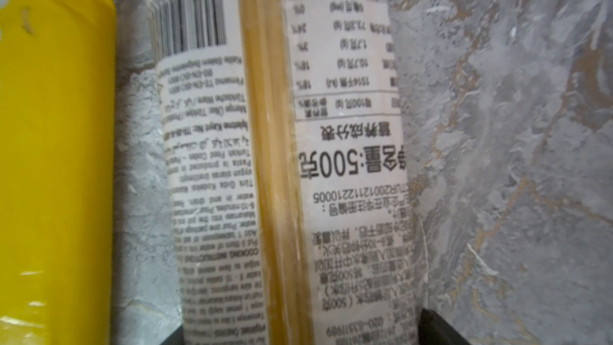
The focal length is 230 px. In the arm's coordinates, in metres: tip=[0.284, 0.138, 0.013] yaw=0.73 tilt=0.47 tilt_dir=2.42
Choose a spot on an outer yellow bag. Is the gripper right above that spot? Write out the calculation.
Outer yellow bag: pixel (55, 33)
Spot straight below the gripper: (310, 318)
Offset right in the image ~ -0.084 m
Offset up in the image ~ 0.102 m
Image right, in the arm's axes = (cos(yaw), sin(yaw)) = (cos(0.73), sin(0.73)) = (0.745, 0.667)
Image up, in the arm's axes = (-sin(yaw), cos(yaw)) = (-0.667, 0.745)
Move = offset right * image right + offset up * image up = -0.084 * (0.745, 0.667) + 0.102 * (-0.667, 0.745) = (-0.131, 0.020) m
Target = tip + move = (0.284, 0.138) + (-0.131, 0.020) = (0.153, 0.158) m
Distance to move = sqrt((-0.131)**2 + 0.020**2) = 0.133 m
Lined up (within 0.02 m)? 0.133 >= 0.02, so no
